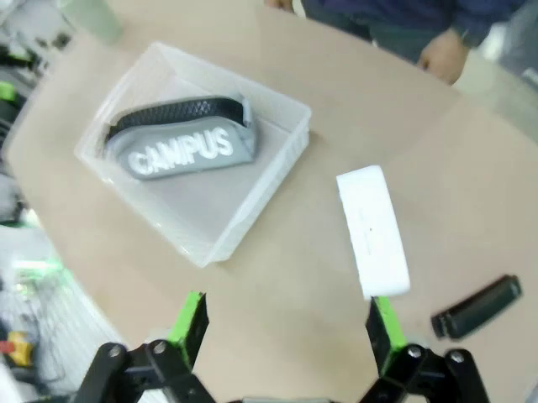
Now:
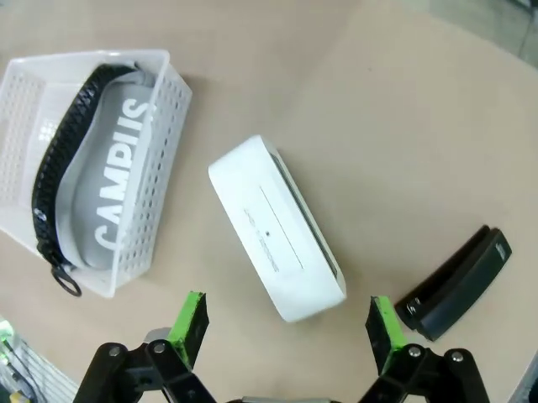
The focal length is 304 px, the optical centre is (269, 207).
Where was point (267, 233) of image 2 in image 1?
[370, 229]
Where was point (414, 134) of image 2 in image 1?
[469, 197]
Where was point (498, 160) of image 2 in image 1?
[524, 229]
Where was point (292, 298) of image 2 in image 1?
[373, 279]
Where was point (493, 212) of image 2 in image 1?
[514, 267]
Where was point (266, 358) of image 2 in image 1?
[320, 341]
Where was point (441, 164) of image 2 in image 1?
[484, 222]
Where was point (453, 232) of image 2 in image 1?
[483, 273]
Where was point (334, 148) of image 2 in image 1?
[414, 192]
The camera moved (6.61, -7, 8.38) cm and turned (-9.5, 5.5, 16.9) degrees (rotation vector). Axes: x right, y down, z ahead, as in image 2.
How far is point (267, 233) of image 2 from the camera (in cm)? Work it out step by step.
Match in image 1: (370, 229)
Lens distortion: small
Corrected for the turn = (370, 229) rotated by (9.5, -5.5, -16.9) degrees = (334, 154)
Parallax in y = 154 - 233 = -79 px
Pixels from centre = 154 - 207 = -53 px
Depth = (focal length · move down - pixels from centre · move ahead) / parallax = (304 · (-7) - (-53) · 8.38) / (-79) = (-2128 - (-444.14)) / (-79) = -1683.86 / (-79) = 21.3 cm
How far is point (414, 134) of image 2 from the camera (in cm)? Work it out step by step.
Match in image 1: (469, 197)
Lens distortion: too large to triangulate
Depth ≈ 25.7 cm
